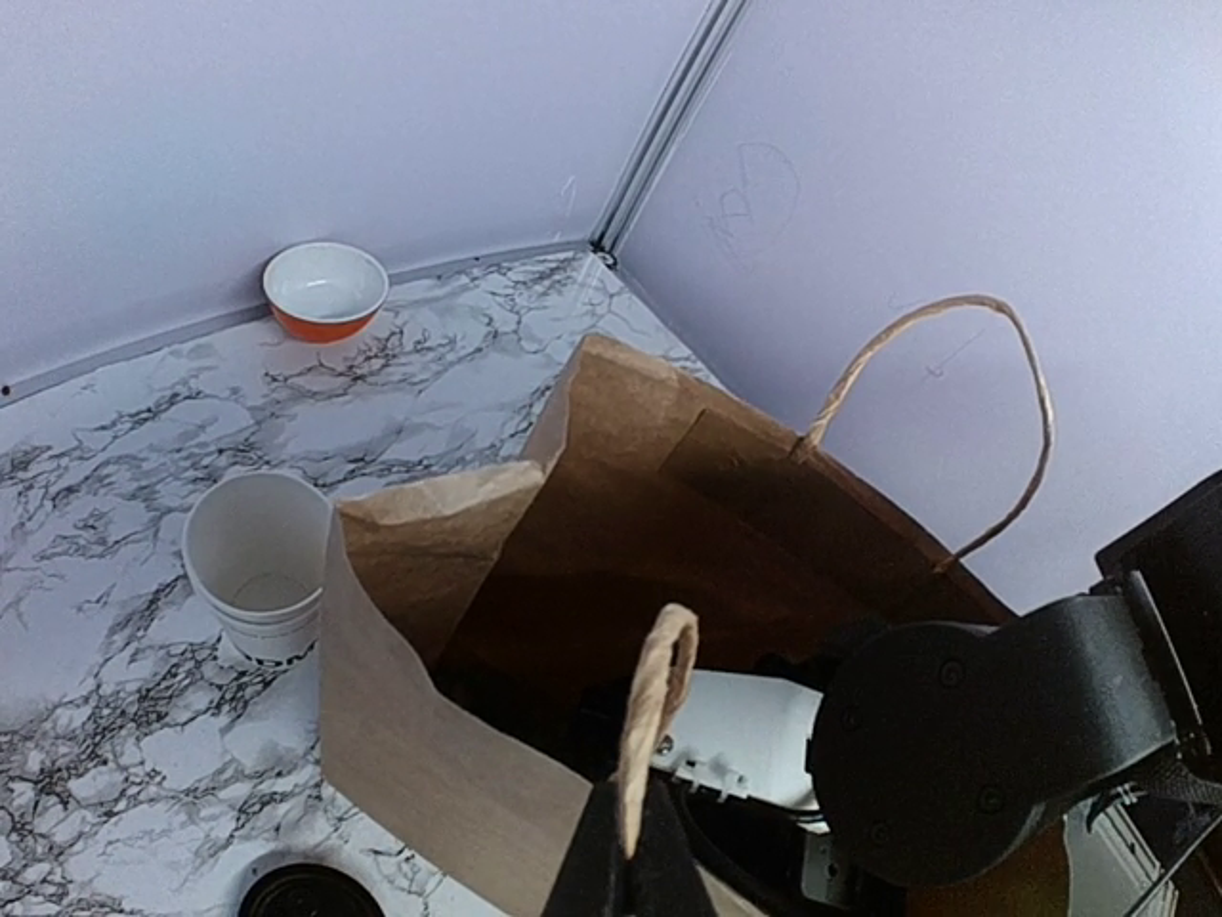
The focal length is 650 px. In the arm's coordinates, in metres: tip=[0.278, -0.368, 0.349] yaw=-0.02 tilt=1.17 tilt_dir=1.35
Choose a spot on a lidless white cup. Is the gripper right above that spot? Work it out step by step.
Lidless white cup: pixel (260, 566)
Spot straight below the gripper: (406, 878)
Error right in the image: about -0.125 m
Error up in the image: about 0.169 m
Image right, in the arm's axes = (cos(yaw), sin(yaw)) = (cos(-0.02), sin(-0.02)) = (1.000, -0.020)
Image up, in the arm's axes = (-sin(yaw), cos(yaw)) = (0.020, 1.000)
Move = error right * image right + error up * image up = -0.125 * (1.000, -0.020) + 0.169 * (0.020, 1.000) = (-0.122, 0.172) m
Goal = tip + move = (0.278, -0.368) + (-0.122, 0.172) = (0.156, -0.196) m
Length of the move = sqrt((-0.122)^2 + 0.172^2) = 0.211 m
Lined up (within 0.02 m)? 0.211 >= 0.02, so no
